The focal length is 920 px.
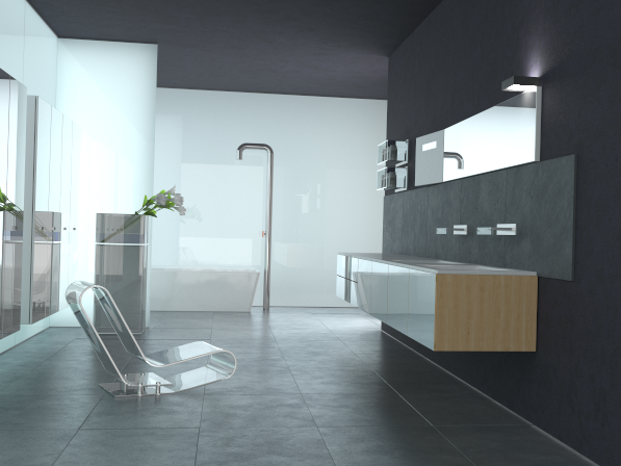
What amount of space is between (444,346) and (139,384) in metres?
2.55

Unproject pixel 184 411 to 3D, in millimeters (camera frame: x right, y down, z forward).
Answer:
(-902, 1289, 6777)

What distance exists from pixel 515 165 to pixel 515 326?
4.19 ft

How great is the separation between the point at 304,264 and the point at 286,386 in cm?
862

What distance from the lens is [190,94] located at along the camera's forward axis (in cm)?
1633

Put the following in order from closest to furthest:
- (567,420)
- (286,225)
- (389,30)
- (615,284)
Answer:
(615,284) < (567,420) < (389,30) < (286,225)

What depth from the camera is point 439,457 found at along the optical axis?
5.45 meters

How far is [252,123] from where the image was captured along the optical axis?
1643 centimetres

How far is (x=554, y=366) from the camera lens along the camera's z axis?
5999 millimetres

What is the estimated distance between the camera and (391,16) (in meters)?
10.3

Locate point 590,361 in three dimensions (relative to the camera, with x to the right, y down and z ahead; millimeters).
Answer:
(1676, 772, 5409)

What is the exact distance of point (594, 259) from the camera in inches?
212

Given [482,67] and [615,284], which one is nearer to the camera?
[615,284]

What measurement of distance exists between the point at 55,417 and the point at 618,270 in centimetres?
391

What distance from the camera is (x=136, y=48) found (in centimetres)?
1246

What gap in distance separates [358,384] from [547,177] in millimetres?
2822

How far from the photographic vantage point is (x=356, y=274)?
10094mm

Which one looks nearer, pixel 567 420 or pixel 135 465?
pixel 135 465

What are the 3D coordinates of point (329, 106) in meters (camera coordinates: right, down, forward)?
(0.34, -2.26, 16.56)

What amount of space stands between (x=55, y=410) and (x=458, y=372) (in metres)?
3.63

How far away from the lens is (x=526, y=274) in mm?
6343

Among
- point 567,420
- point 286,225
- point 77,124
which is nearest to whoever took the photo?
point 567,420

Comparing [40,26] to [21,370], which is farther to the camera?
[40,26]
